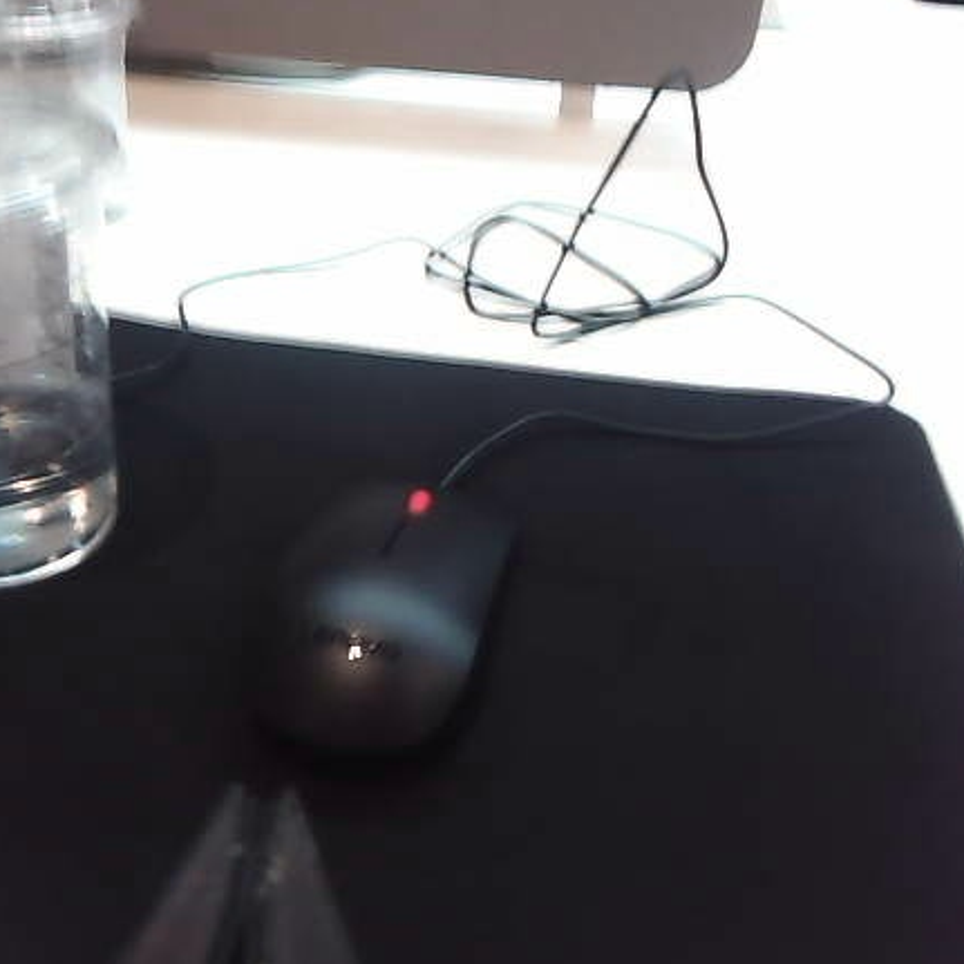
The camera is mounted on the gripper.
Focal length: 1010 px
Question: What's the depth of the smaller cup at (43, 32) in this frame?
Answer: 0.449 metres

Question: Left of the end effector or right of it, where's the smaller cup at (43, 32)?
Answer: Left

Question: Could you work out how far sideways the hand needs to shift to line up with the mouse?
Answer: Right: 0.007 metres

